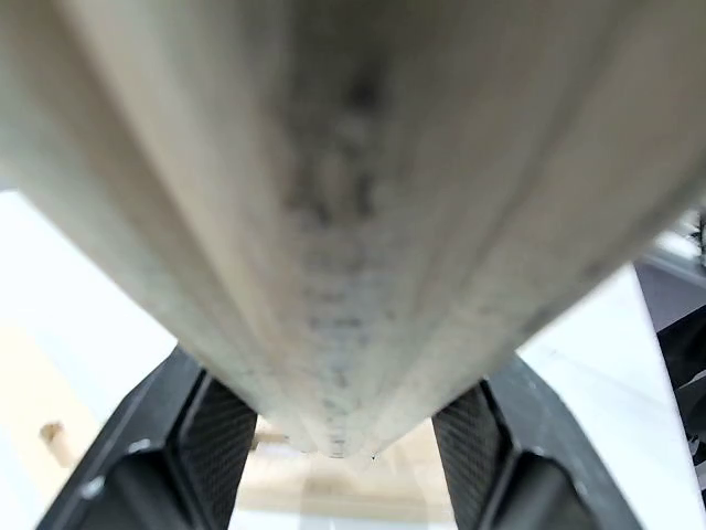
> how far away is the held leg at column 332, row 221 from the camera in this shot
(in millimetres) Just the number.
34
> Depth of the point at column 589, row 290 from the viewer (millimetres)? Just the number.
43
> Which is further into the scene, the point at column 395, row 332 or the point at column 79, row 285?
point at column 79, row 285
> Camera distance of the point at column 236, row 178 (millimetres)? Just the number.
31
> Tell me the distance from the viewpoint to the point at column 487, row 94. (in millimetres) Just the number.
27
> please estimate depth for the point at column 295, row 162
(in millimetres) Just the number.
30
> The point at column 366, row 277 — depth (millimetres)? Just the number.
39
